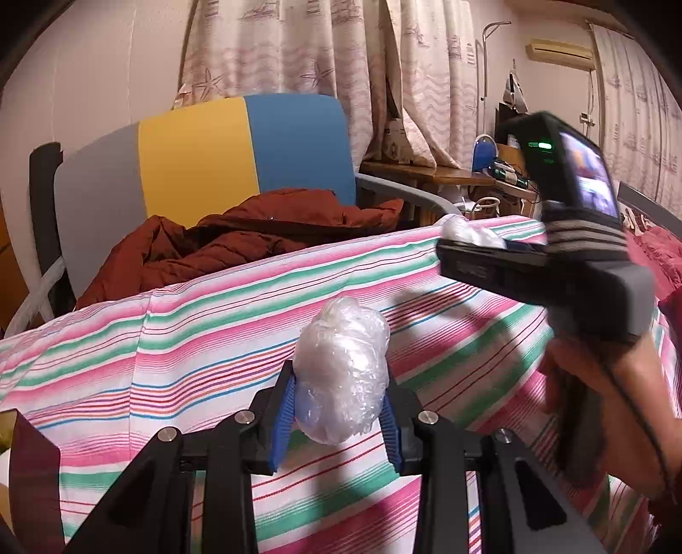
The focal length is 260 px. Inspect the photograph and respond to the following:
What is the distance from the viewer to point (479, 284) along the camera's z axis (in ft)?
0.437

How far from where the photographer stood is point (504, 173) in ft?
4.308

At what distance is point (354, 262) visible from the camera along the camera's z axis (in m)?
0.319

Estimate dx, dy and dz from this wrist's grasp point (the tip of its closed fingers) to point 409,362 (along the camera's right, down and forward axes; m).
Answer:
(0.057, 0.015, 0.061)

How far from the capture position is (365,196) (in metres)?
0.986

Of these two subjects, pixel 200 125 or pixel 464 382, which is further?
pixel 200 125

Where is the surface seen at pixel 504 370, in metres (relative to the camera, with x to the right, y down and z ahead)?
(0.139, 0.059, 0.176)

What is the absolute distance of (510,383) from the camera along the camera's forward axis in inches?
6.49

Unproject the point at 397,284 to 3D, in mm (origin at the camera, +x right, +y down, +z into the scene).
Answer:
(68, -15, 282)

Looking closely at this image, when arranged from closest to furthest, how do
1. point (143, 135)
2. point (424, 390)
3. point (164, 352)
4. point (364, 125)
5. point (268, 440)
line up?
point (268, 440), point (424, 390), point (164, 352), point (143, 135), point (364, 125)

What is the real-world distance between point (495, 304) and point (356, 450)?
0.721 feet

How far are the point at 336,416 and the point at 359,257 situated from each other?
0.264 m

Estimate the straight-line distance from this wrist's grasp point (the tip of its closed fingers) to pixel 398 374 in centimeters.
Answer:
7.2

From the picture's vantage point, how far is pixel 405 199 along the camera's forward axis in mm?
757

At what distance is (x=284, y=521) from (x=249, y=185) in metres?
0.853

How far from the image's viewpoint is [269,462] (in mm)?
64

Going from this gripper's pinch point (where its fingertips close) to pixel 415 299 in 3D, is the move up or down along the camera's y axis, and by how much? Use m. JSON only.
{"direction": "up", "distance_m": 0.033}

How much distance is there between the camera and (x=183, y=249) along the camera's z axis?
17.07 inches

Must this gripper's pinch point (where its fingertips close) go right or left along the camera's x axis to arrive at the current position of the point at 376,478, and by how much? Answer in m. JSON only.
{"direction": "right", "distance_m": 0.023}

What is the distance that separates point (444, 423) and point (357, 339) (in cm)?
4.8

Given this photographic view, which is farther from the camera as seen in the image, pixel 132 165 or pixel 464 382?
pixel 132 165

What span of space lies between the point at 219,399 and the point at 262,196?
422 millimetres

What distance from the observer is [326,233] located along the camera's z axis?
1.455 ft

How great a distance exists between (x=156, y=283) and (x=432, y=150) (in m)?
1.291

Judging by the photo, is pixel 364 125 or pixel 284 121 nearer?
pixel 284 121

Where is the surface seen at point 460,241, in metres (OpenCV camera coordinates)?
(0.106, -0.048, 0.201)

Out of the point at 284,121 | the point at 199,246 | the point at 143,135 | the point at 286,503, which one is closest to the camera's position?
the point at 286,503
